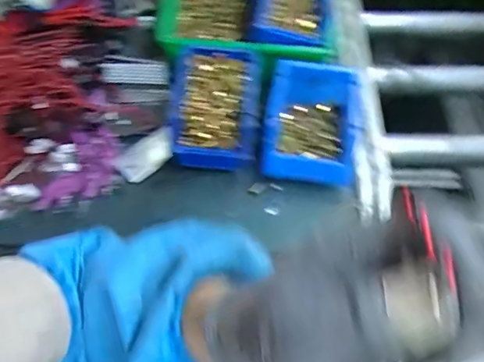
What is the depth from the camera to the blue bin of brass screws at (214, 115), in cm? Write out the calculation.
Opposite edges: (214, 47), (214, 169)
True span across the line of sight ≈ 16.2 cm
Apparent span = 169 - 47 = 122 px
Focal length ≈ 450 px
Distance = focal length × true span / apparent span = 450 × 16.2 / 122 = 59.8 cm
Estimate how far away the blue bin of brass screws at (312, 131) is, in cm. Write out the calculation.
Opposite edges: (311, 62), (311, 183)
True span across the line of sight ≈ 15.8 cm
Apparent span = 183 - 62 = 121 px
Distance = focal length × true span / apparent span = 450 × 15.8 / 121 = 58.8 cm
